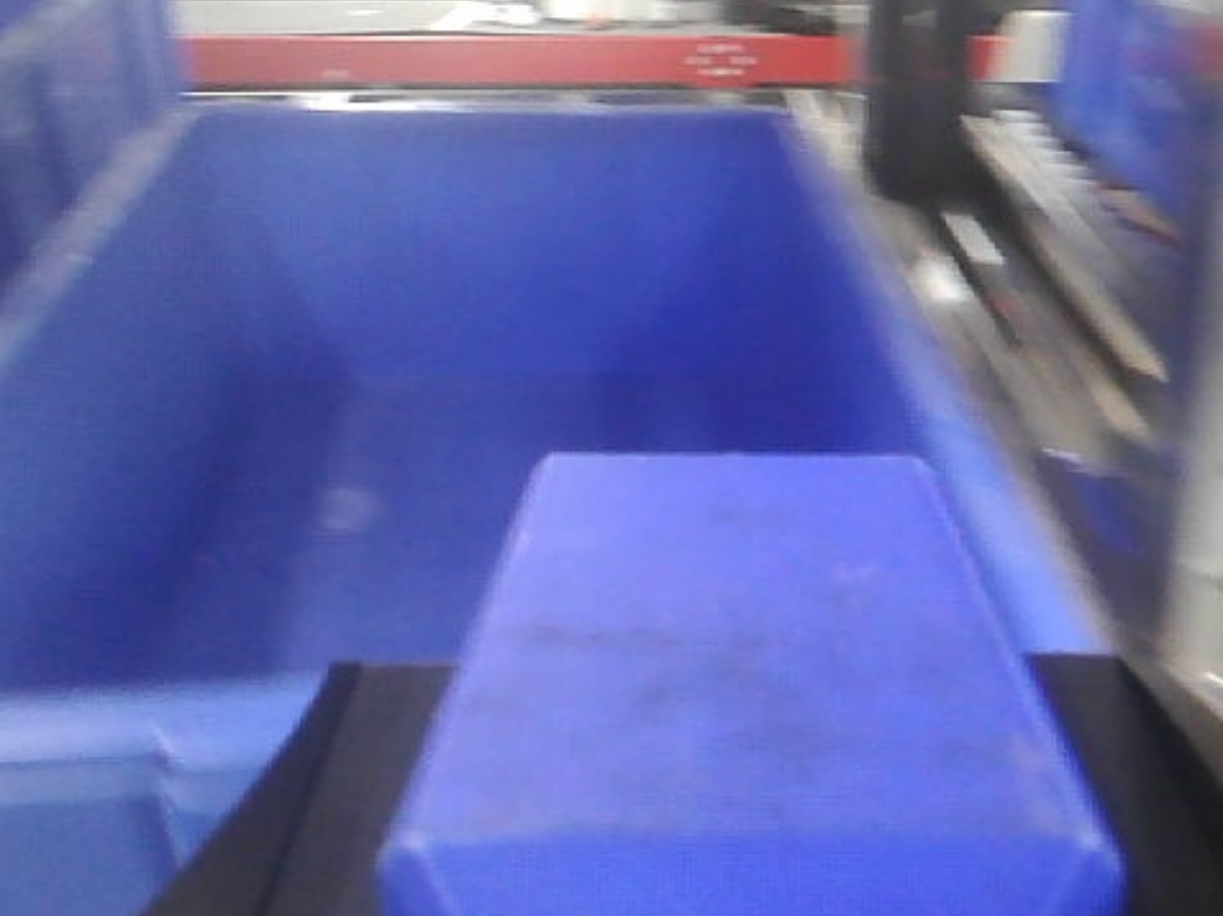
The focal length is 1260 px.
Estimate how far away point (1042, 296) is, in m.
0.930
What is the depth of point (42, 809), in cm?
30.6
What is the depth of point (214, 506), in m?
0.658
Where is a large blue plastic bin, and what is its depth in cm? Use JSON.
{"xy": [47, 50], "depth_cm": 83.7}
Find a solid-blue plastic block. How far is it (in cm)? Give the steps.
Pixel: (747, 799)
Edges: (421, 756), (1067, 756)
Apparent span = 1067 - 421 = 646 px
Real span ≈ 3.9 cm
Distance from the camera = focal length · real span / apparent span = 1260 · 3.9 / 646 = 7.6 cm
